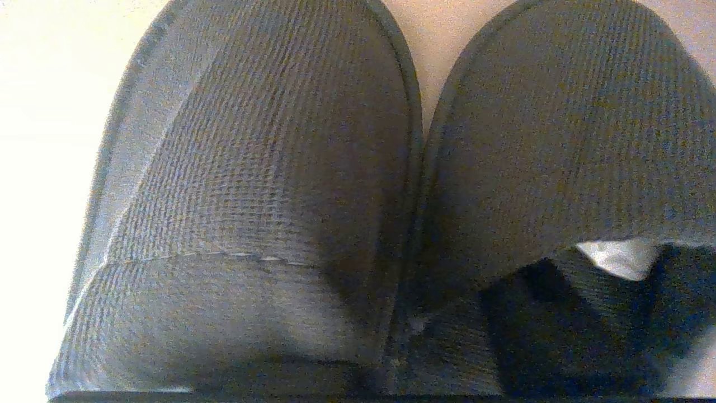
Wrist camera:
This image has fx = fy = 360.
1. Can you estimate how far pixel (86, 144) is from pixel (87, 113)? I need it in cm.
1.2 centimeters.
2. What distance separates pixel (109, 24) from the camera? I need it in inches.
5.2 inches.
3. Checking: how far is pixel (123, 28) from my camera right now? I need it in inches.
5.2 inches.
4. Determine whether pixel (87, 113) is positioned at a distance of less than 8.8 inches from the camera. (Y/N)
Y.
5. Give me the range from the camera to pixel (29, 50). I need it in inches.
5.1 inches.
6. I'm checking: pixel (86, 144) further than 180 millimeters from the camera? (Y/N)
N.
